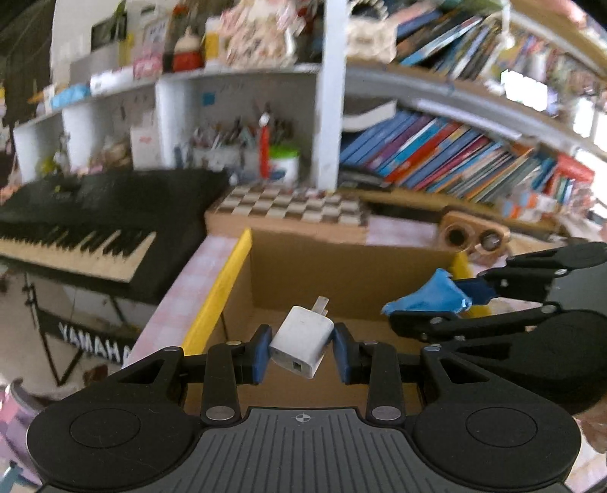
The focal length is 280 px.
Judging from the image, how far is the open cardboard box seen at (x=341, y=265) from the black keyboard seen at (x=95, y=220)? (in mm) As the crow flies, the open cardboard box seen at (x=341, y=265) to the black keyboard seen at (x=95, y=220) is 529 mm.
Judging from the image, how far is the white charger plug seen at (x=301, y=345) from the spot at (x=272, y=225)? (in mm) As the crow flies, the white charger plug seen at (x=301, y=345) to the spot at (x=272, y=225) is 367 mm.
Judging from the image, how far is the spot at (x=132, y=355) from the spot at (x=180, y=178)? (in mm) As the crow flies, the spot at (x=132, y=355) to the spot at (x=180, y=178) is 423 mm.
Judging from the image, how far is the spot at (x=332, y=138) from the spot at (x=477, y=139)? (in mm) As the crow flies, the spot at (x=332, y=138) to the spot at (x=477, y=139) is 368 mm.
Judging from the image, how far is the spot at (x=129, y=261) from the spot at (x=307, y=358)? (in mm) As the crow flies, the spot at (x=129, y=261) to the spot at (x=307, y=358) is 408 mm.
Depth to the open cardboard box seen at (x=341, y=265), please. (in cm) The range from the camera to the open cardboard box seen at (x=341, y=265) is 31.0 cm.
